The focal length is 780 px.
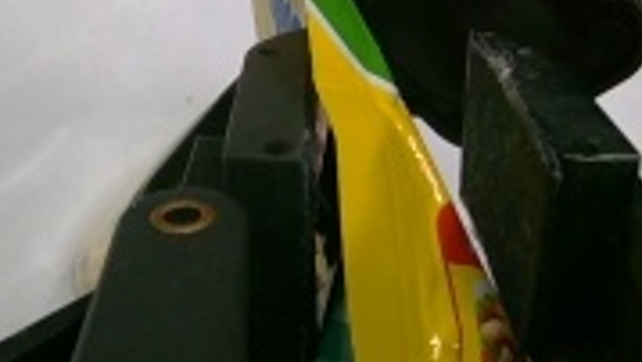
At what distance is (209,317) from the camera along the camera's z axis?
0.204 feet

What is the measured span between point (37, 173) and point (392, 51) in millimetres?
130

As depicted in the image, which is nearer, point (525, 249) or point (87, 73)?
point (525, 249)

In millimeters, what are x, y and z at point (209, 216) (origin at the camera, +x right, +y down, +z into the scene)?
(-11, 3, 75)

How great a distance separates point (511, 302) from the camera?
9.1 centimetres

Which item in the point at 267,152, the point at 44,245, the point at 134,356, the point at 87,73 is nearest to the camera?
the point at 134,356

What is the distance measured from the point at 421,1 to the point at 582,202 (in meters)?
0.143

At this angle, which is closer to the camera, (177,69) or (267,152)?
(267,152)

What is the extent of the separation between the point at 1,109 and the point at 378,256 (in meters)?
0.212

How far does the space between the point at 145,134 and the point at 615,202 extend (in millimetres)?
233

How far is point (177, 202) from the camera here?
77mm

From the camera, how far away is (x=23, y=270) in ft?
0.847

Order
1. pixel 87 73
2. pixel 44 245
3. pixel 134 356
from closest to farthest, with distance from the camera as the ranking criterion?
pixel 134 356 < pixel 44 245 < pixel 87 73

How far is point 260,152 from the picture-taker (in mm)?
80

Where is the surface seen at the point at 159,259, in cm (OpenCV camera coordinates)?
(-1.4, 0.7, 6.9)

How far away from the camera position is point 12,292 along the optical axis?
25.5 cm

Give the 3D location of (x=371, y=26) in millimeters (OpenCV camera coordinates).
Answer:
(15, -45, 224)

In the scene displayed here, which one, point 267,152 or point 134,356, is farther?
point 267,152

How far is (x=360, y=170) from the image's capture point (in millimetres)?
96

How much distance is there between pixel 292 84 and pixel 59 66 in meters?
0.209

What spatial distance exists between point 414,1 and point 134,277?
0.163m

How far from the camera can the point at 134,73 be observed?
0.294 metres

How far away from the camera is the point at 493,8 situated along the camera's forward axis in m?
0.204
